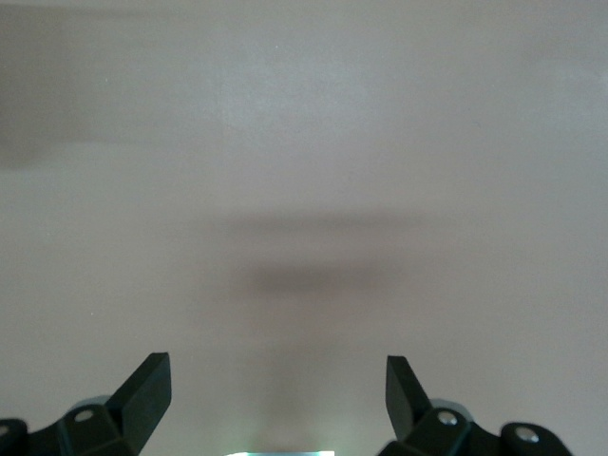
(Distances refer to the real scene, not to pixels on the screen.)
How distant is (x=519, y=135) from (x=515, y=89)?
0.213 ft

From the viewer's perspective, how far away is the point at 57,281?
0.570 m

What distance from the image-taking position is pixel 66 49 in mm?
502

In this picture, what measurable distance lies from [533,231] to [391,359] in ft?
1.756

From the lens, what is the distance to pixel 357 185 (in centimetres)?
54.9

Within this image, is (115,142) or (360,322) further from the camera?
(360,322)

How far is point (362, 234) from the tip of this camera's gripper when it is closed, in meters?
0.415

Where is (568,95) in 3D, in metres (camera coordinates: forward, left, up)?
(0.527, -0.379, 0.194)

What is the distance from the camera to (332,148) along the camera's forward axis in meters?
0.537

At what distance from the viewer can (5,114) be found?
518mm

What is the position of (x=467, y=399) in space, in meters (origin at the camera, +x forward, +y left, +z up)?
(0.626, -0.277, -0.292)

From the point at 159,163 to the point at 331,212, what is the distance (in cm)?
26.3

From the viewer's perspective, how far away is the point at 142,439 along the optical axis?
12.3 centimetres

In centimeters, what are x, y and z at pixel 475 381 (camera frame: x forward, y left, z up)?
(61.9, -28.7, -25.8)

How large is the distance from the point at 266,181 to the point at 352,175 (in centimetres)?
12.8

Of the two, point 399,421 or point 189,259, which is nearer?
point 399,421

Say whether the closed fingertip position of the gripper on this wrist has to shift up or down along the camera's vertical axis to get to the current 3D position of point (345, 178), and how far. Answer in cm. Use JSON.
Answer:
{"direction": "up", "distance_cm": 13.6}

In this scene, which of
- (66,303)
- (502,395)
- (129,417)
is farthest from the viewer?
(502,395)

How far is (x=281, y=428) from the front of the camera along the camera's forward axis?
63.1cm

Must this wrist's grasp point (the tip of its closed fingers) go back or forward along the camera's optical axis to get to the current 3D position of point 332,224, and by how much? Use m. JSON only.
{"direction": "forward", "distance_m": 0.397}

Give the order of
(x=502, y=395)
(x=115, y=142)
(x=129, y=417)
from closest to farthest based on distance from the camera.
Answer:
(x=129, y=417) → (x=115, y=142) → (x=502, y=395)

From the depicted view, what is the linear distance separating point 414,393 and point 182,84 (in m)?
0.517

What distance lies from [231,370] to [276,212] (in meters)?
0.277

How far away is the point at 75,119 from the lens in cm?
52.1

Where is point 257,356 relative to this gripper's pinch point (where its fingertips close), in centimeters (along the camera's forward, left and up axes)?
(43.8, 6.9, -14.9)

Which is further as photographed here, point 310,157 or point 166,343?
point 166,343

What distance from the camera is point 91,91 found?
0.514 metres
